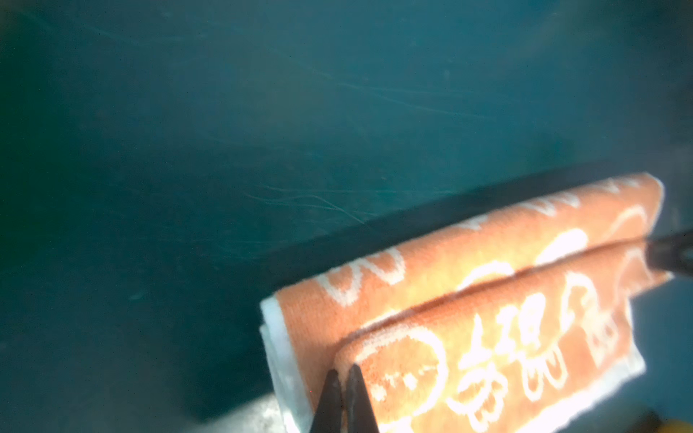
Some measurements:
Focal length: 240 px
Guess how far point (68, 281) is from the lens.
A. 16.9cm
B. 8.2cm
B

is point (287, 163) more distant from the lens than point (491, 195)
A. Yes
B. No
B

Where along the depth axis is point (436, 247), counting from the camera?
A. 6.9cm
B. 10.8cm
B

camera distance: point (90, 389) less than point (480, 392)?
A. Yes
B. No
A

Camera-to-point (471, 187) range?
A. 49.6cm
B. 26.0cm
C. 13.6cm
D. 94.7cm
C

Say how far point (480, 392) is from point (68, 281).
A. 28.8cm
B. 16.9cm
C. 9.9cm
B

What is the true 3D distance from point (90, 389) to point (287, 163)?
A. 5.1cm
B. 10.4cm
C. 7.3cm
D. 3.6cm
B

